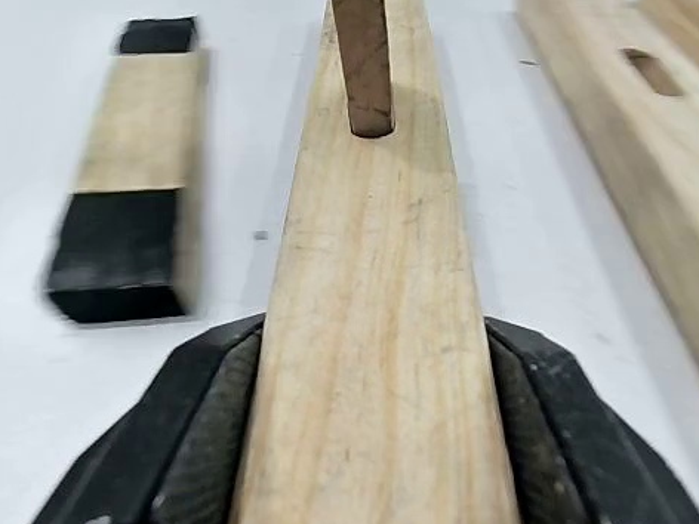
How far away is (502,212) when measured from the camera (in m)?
0.142

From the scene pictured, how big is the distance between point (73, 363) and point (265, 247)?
0.056 m

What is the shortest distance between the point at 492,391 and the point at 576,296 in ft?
0.196

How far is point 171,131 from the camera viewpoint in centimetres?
14.8

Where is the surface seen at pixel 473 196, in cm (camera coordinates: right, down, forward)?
(4.1, -2.2, 14.8)

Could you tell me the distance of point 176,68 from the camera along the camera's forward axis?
17.4 centimetres

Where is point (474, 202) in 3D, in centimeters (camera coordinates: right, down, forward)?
(4.1, -1.9, 14.6)

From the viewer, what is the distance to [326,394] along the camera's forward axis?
0.076m

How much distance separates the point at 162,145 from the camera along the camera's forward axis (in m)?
0.143

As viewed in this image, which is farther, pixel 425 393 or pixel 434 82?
pixel 434 82

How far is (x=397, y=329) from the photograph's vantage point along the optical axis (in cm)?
8.3

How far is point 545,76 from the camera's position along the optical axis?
20.5 cm

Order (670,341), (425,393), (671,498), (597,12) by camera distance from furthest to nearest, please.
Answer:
(597,12) > (670,341) > (425,393) > (671,498)

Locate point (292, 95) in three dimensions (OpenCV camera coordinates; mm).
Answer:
(-22, -66, 191)

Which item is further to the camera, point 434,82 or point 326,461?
point 434,82

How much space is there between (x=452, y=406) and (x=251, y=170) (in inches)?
4.46

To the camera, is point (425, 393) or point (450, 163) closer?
point (425, 393)

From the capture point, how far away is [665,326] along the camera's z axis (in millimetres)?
110

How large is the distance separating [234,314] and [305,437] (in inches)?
2.21

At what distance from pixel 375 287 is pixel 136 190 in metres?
0.078

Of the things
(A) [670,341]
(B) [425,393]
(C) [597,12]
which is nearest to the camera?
(B) [425,393]

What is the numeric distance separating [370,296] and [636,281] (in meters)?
0.083

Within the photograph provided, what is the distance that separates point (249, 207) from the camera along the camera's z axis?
0.146 metres
